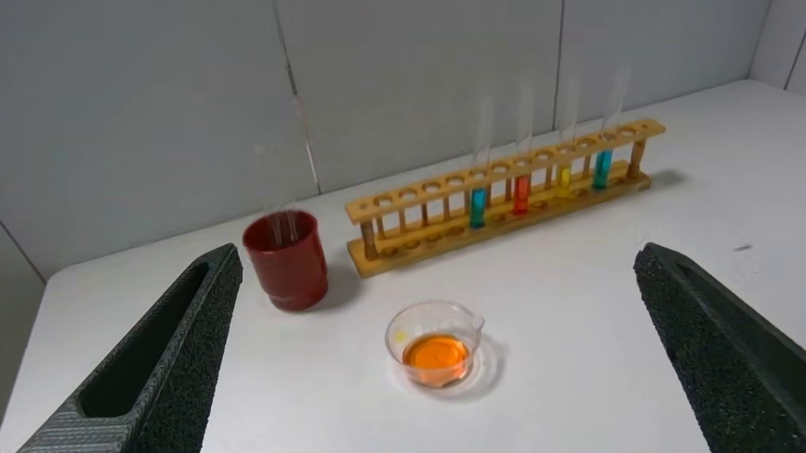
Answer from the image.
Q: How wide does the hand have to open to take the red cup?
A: Close to 73 millimeters.
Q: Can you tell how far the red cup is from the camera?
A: The red cup sits about 522 millimeters away.
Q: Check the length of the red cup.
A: Probably 111 millimeters.
